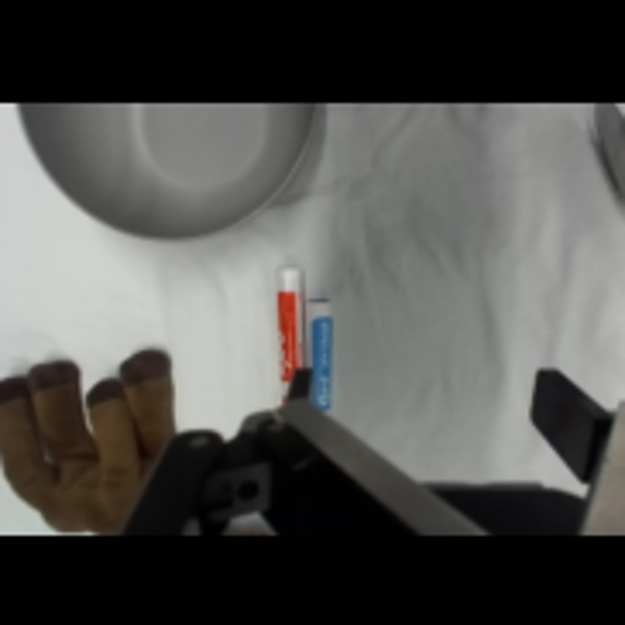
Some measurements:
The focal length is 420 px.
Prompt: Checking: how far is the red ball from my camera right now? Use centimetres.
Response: I don't see any red ball in this image.

Prompt: distance camera the surface at (252, 499)
Use centimetres.
Response: Its depth is about 10.1 cm.

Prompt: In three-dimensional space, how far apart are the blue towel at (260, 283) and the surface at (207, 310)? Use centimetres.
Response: I can't find the blue towel in this picture.

Prompt: Estimate the camera's range to the surface at (376, 286). Use centimetres.
Response: Approximately 29.8 cm.

Prompt: Where in the image do you see a red pen, and how far from the camera (in centimetres)?
Response: (290, 327), 30.3 cm

Prompt: What's the distance from my viewpoint to the blue pen? Use centimetres.
Response: Roughly 30.5 cm from the viewpoint.

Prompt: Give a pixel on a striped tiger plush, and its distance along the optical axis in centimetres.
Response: I can't find the striped tiger plush in this picture.

